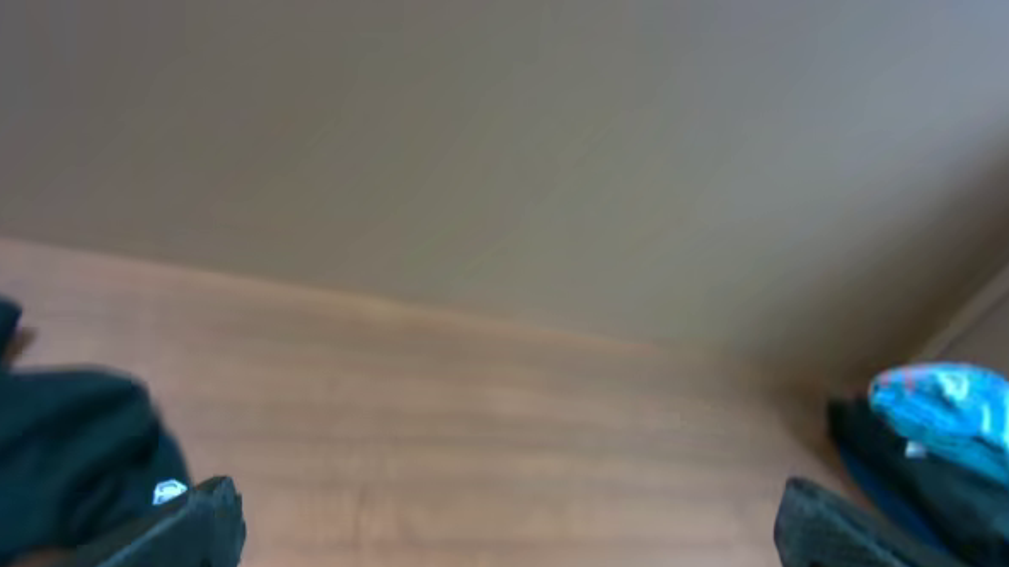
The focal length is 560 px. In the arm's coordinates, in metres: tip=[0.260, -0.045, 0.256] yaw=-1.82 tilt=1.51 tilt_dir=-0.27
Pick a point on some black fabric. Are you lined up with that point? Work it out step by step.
Black fabric: pixel (72, 448)
Spot straight below the gripper: below the picture
Gap right in the picture ~ -0.199 m
Gap up in the picture ~ 0.176 m
Picture right, in the arm's axes = (cos(yaw), sin(yaw)) = (cos(-1.82), sin(-1.82)) = (-0.247, -0.969)
Picture up, in the arm's axes = (-sin(yaw), cos(yaw)) = (0.969, -0.247)
Move = gap right * picture right + gap up * picture up = -0.199 * (-0.247, -0.969) + 0.176 * (0.969, -0.247) = (0.220, 0.149) m
Target = tip + move = (0.260, -0.045) + (0.220, 0.149) = (0.480, 0.104) m
Distance to move = sqrt(0.220**2 + 0.149**2) = 0.266 m
Lined up (within 0.02 m)? 0.266 >= 0.02, so no
